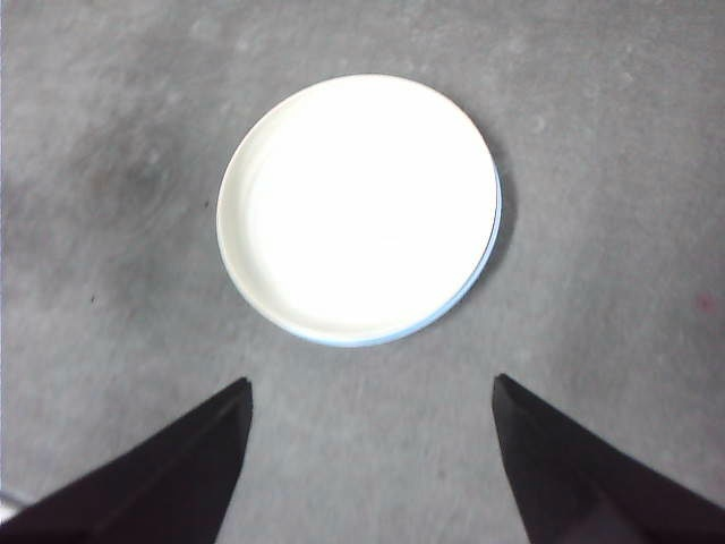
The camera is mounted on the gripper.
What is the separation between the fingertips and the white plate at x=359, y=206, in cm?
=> 28.5
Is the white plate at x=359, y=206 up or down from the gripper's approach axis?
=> down
